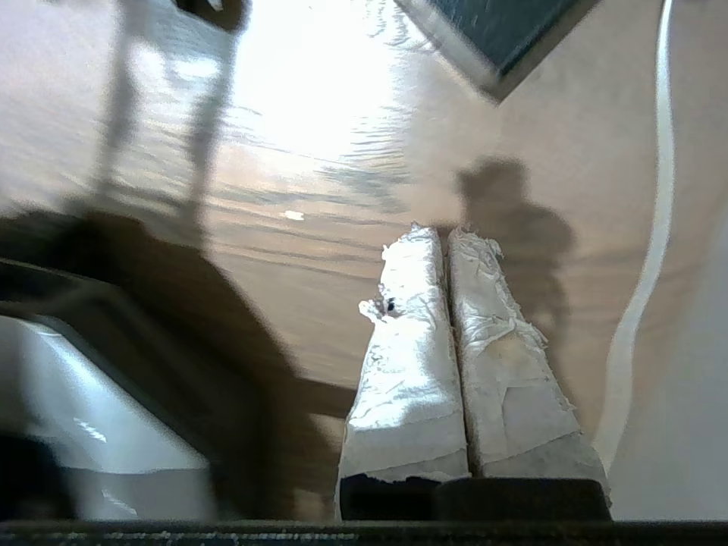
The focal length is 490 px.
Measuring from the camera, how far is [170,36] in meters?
0.51

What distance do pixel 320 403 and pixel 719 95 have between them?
1.955 feet

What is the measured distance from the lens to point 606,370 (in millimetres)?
619

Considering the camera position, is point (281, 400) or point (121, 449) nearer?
point (121, 449)

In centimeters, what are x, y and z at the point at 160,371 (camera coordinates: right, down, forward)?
(-15.8, 7.7, 39.5)

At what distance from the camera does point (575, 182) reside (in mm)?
540

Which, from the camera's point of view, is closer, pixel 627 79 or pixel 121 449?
pixel 121 449

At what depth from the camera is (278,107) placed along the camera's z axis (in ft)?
1.74

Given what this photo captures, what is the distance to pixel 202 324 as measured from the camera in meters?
0.61

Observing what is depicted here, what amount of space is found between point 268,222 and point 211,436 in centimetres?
25.2

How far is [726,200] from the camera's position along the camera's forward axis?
1.759ft

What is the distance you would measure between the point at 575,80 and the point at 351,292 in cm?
34.3

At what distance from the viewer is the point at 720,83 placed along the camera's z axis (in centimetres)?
50.1

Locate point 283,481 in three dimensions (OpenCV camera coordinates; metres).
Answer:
(-0.114, 0.300, 0.712)

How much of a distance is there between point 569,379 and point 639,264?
17.3 centimetres

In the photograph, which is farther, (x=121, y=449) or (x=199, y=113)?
(x=199, y=113)

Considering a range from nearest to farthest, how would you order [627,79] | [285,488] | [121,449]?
[121,449], [627,79], [285,488]

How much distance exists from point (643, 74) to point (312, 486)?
2.222 feet

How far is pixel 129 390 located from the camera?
1.138ft

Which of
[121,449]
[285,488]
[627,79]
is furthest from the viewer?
[285,488]

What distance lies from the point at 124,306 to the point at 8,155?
0.980 feet

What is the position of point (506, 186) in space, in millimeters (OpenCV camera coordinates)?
(163, -99, 544)

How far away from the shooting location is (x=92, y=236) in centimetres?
56.0
